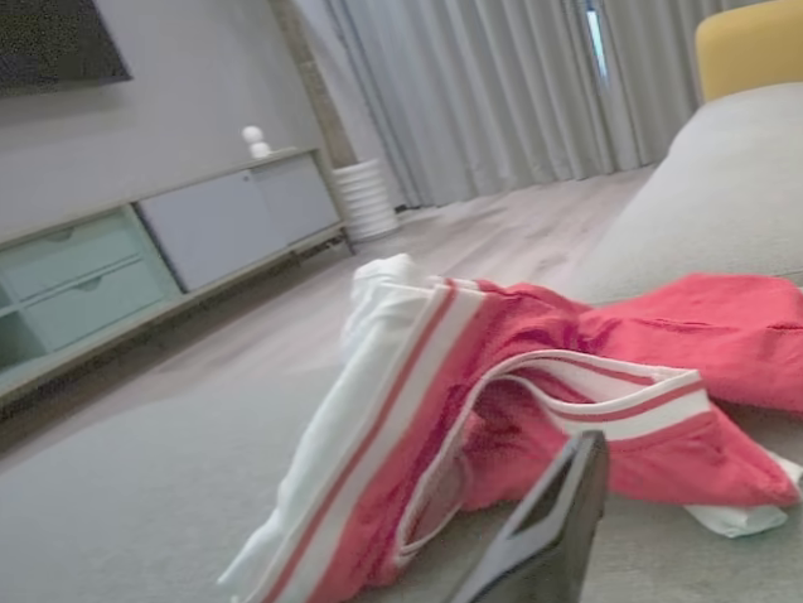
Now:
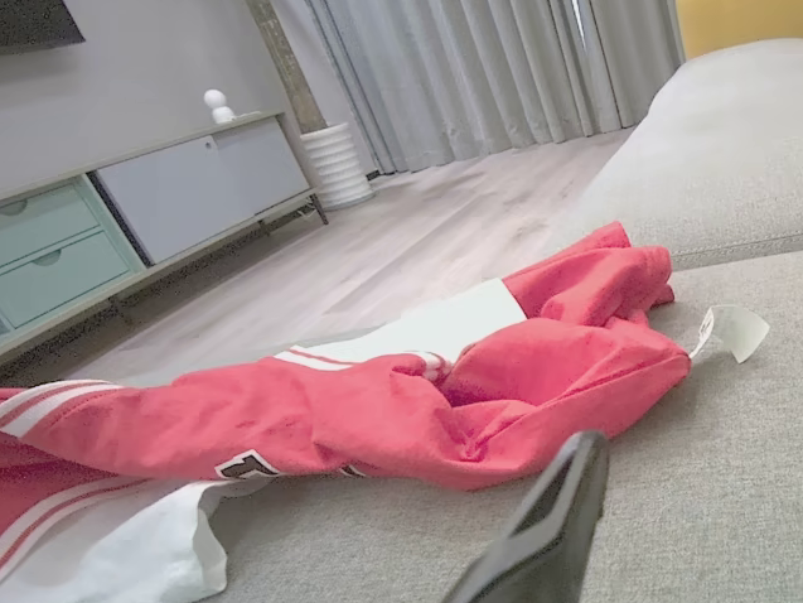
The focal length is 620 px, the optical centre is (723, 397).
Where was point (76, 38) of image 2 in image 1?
[124, 76]
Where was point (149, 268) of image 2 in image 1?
[185, 295]
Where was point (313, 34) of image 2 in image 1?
[347, 75]
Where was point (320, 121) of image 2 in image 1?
[352, 157]
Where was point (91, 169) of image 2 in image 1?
[134, 200]
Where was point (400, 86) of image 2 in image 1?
[429, 124]
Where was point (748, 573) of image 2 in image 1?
[776, 570]
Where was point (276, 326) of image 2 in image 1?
[306, 352]
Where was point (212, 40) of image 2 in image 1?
[252, 80]
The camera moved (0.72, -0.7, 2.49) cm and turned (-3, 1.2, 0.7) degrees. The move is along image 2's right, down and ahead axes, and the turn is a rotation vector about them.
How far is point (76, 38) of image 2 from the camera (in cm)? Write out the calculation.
In image 1: (124, 76)
Lens distortion: too large to triangulate
Depth ≈ 197.1 cm
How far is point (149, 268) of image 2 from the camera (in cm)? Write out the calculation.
In image 1: (185, 295)
Lens distortion: too large to triangulate
Depth ≈ 192.2 cm
